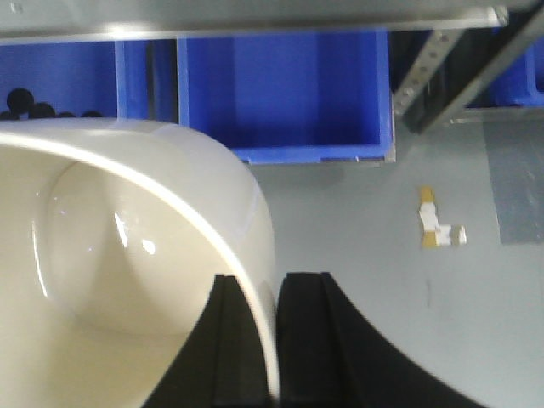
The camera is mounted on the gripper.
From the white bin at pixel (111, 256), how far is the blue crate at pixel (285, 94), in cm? ~79.8 cm
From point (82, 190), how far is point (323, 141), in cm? ~82.6 cm
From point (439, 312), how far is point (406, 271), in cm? ~11.4 cm
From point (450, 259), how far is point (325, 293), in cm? ~102.5 cm
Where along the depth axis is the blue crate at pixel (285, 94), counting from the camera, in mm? ~927 mm
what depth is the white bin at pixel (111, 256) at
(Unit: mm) ~171 mm
